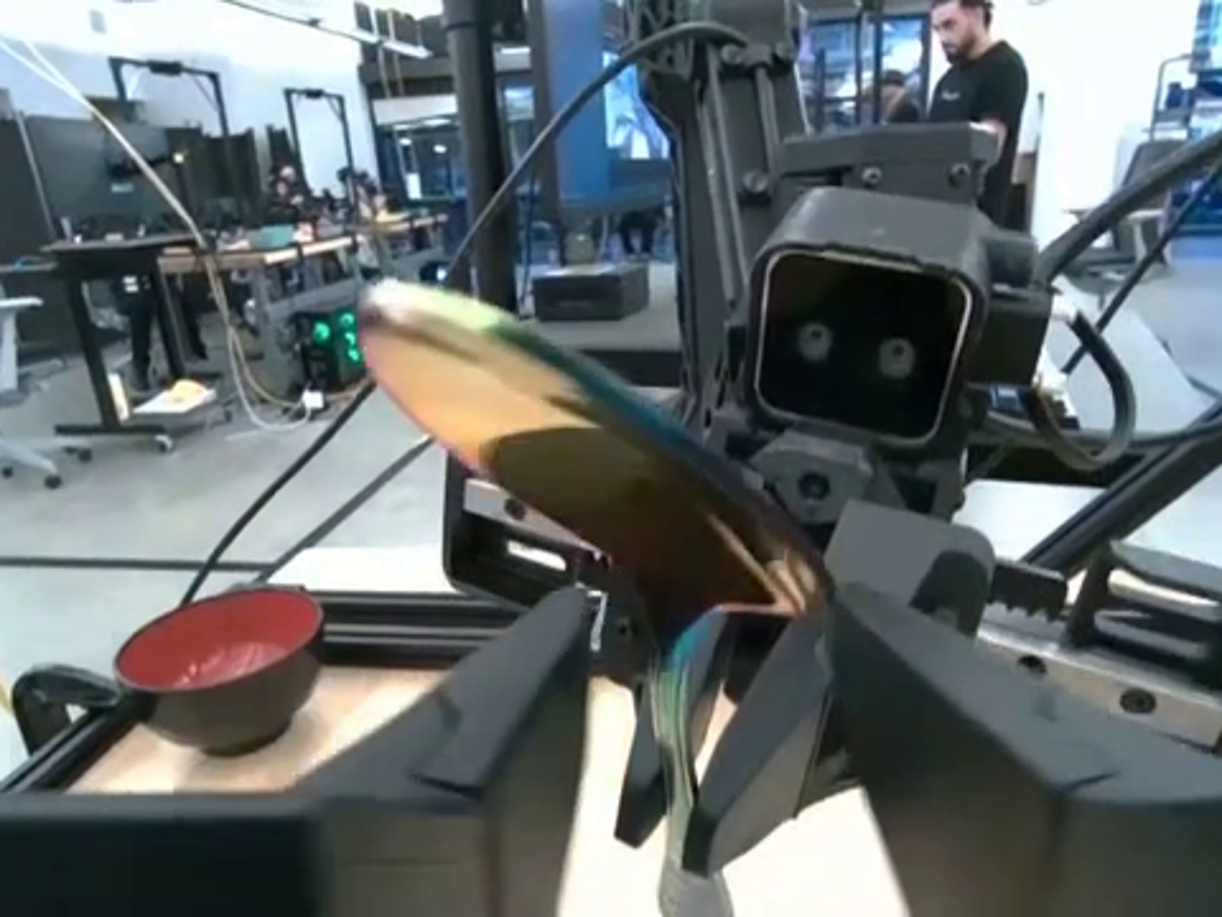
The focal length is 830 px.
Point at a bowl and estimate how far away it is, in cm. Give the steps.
Pixel: (227, 711)
Edges: (115, 672), (316, 672)
Size in pixels = 316 − 115 = 201 px
Actual size ≈ 11.0 cm
Depth = focal length × actual size ÷ size in pixels = 830 × 11.0 ÷ 201 = 45.4 cm
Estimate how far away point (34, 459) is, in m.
3.44
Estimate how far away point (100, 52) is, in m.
4.60
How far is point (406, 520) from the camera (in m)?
2.96
